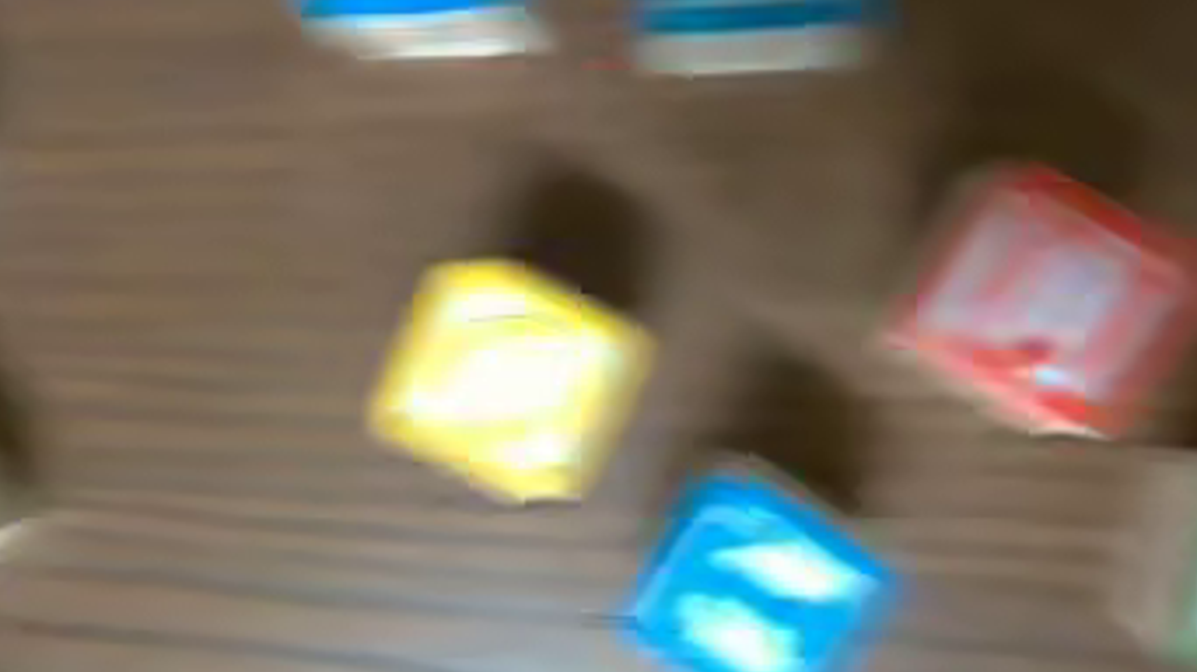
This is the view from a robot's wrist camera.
If the red cube at 1044,306 were slid sideways to the nearer side edge of the photo, which edge would it reach, left or right? -> Right.
A person stands across from the camera looking straight at it. To that person, is the yellow cube at 505,383 on the left or right side of the blue cube at 757,589? -> Right.
With only leftward moves allowed in the camera's view, which of the red cube at 1044,306 or the blue cube at 757,589 should be moved to close the gap between them? -> The red cube.
